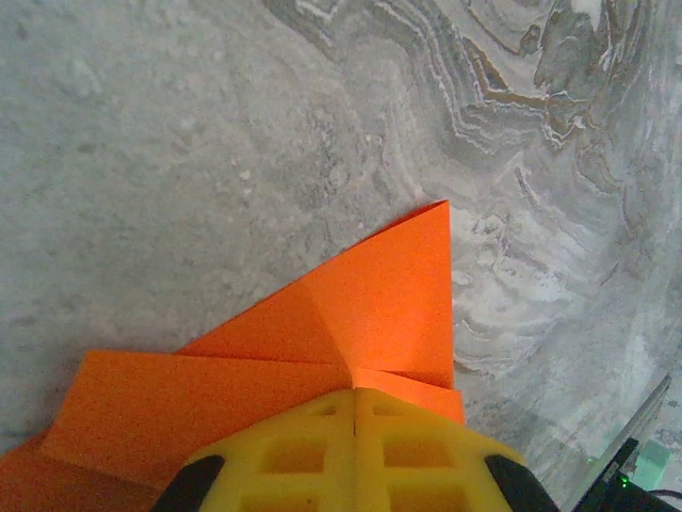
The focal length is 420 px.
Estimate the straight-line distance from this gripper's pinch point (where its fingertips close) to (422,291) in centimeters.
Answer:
3.1

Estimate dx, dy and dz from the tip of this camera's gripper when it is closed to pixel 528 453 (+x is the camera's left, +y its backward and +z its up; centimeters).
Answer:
(-9.1, -11.7, -6.5)

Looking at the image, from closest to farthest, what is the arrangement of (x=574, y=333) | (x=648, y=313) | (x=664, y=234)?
1. (x=574, y=333)
2. (x=664, y=234)
3. (x=648, y=313)

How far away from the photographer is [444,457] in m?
0.067

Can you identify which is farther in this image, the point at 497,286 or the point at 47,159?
the point at 497,286

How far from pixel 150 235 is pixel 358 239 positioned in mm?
38

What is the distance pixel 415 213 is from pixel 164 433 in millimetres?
62

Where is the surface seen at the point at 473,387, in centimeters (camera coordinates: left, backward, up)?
(-4.3, -13.9, -4.4)

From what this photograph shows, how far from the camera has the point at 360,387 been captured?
0.090 meters

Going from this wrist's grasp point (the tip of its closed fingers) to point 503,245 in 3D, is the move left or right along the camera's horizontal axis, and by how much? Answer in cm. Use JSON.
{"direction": "right", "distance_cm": 4.5}

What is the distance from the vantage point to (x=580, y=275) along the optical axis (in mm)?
182

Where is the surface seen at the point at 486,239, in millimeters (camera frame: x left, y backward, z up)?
(-39, -115, 5)

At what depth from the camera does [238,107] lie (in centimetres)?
5.7

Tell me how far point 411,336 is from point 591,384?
230 millimetres

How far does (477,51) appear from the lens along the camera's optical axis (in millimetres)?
89

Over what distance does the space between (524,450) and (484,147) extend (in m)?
0.169

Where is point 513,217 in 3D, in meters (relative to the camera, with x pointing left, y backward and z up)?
(-0.049, -0.122, 0.012)

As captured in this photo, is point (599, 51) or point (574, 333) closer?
point (599, 51)

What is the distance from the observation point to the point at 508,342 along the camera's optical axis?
0.487 feet

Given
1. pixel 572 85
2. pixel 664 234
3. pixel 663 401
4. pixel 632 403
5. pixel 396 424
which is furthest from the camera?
pixel 663 401

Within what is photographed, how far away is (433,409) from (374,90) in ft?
0.258

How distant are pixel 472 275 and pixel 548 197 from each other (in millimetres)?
44

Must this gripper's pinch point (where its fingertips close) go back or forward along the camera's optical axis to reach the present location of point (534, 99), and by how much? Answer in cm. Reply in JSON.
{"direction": "forward", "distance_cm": 1.8}

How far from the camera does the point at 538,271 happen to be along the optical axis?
148mm

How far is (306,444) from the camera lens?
0.071 meters

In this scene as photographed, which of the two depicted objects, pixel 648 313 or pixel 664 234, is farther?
pixel 648 313

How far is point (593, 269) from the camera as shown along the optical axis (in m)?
0.194
